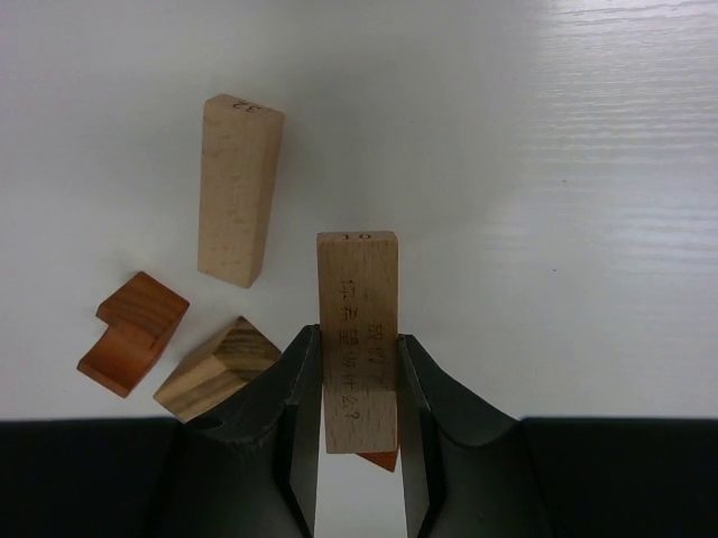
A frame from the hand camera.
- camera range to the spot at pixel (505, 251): 17 cm.
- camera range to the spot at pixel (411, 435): 9 cm.
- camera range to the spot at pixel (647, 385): 19 cm.
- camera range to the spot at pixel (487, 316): 19 cm.
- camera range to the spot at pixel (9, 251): 23 cm.
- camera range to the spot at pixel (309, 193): 17 cm.
